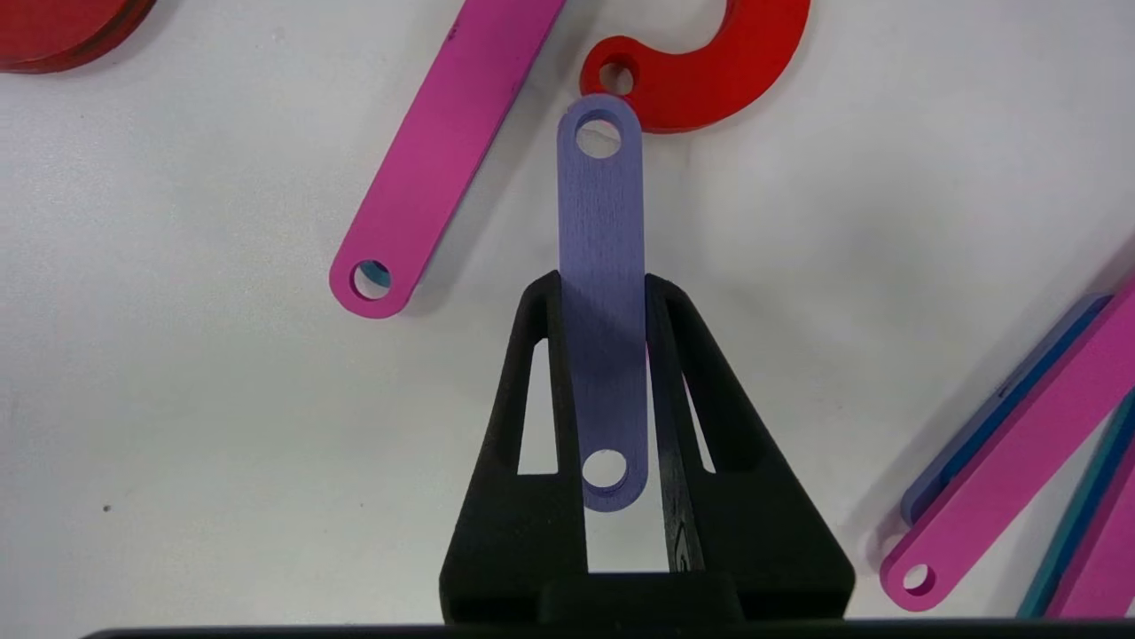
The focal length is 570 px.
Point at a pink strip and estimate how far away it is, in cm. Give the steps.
Pixel: (494, 41)
Edges: (400, 126), (478, 166)
Span in the image = √((478 − 400)² + (166 − 126)²) = 88 px
Real span ≈ 2.0 cm
Distance = focal length × real span ÷ span in the image = 570 × 2.0 ÷ 88 = 13.0 cm
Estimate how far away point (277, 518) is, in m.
0.152
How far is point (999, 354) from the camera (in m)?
0.164
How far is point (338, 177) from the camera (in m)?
0.142
